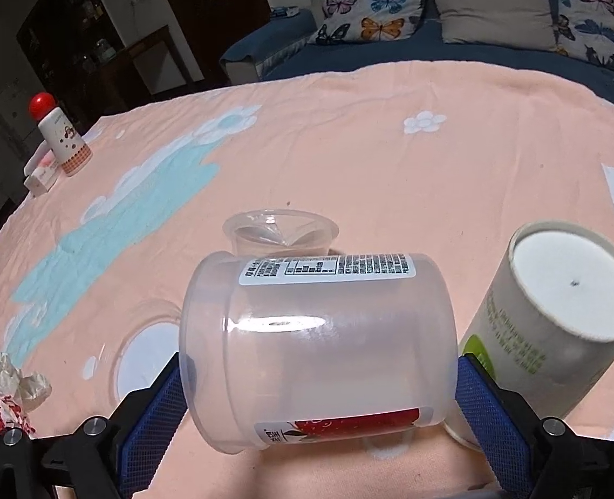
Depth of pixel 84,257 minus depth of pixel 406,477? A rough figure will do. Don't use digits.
Eight inches
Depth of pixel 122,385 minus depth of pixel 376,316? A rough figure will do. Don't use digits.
Four inches
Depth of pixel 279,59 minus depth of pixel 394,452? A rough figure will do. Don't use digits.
Fifty-two inches
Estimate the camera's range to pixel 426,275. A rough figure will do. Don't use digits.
Four inches
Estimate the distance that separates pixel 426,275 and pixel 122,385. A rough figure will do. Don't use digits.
Nine inches
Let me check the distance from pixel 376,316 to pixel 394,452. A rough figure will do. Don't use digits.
Three inches
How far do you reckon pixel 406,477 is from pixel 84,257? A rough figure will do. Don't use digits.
Fifteen inches
